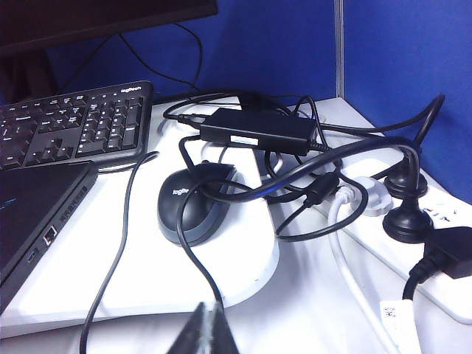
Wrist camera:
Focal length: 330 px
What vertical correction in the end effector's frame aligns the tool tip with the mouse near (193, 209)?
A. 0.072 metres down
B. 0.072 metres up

A

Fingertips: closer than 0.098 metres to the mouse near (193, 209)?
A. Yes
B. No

B

